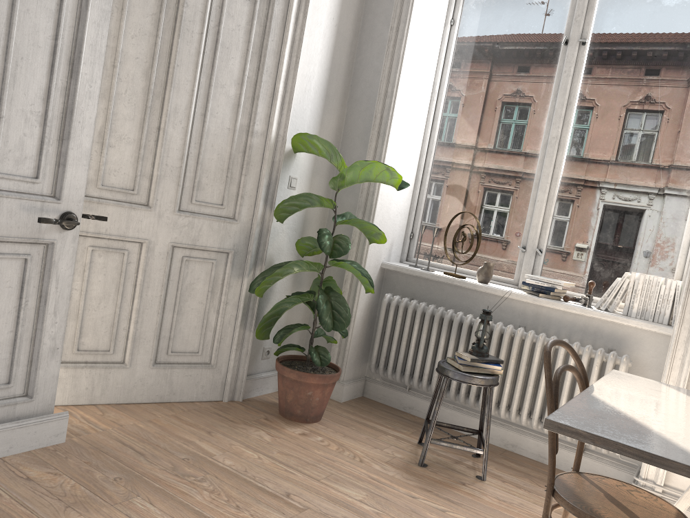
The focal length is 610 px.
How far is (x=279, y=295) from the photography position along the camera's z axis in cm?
385

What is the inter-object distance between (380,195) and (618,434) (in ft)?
8.21

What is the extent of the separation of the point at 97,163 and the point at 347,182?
133cm

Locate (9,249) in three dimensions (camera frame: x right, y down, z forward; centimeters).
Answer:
(-133, -4, 242)

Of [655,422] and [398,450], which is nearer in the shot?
[655,422]

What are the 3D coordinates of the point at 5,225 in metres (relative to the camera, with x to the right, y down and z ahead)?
(-1.32, -0.13, 2.37)

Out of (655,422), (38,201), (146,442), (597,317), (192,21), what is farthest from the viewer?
(597,317)

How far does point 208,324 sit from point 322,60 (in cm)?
174

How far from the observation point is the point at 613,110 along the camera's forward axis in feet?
11.9

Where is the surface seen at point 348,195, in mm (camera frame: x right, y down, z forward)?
(23, -415, 4030)

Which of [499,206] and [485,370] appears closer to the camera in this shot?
[485,370]

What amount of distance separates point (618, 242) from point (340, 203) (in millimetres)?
1729

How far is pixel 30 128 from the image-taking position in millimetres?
2398

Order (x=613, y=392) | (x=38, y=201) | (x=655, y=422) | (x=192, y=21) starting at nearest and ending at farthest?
(x=655, y=422), (x=613, y=392), (x=38, y=201), (x=192, y=21)

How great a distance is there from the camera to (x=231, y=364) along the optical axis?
11.8ft

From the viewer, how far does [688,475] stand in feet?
4.85

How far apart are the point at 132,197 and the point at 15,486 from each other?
1.47 metres

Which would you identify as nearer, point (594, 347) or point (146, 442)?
point (146, 442)

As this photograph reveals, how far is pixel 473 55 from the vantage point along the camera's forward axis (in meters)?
4.13

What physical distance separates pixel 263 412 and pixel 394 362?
0.93 meters

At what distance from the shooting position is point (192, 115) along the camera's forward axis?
326cm

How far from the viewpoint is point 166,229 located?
3260 mm

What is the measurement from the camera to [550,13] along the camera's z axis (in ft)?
12.7
